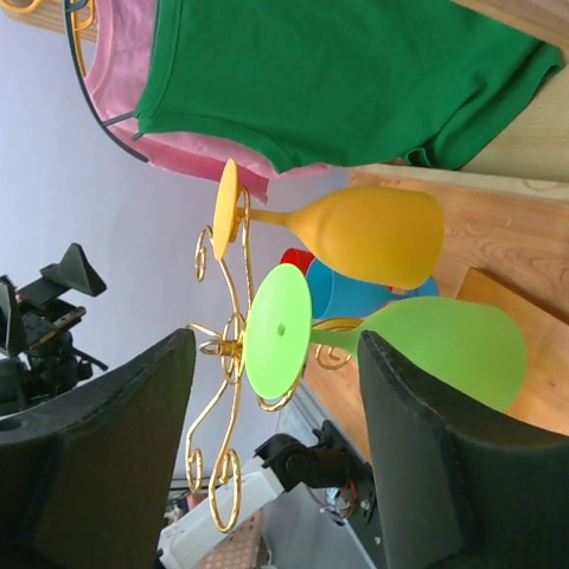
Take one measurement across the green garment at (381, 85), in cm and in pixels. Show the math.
Physical span ≈ 44.2 cm
Edge pixels: (146, 85), (538, 85)
Span in the image = 538 - 146 = 392 px
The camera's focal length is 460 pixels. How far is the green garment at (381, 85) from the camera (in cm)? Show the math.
Depth = focal length × physical span / span in the image = 460 × 44.2 / 392 = 51.9 cm
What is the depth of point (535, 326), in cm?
46.1
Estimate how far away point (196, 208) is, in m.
0.887
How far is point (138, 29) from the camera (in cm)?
56.8
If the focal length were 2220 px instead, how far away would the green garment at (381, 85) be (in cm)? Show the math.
Depth = focal length × physical span / span in the image = 2220 × 44.2 / 392 = 250.3 cm
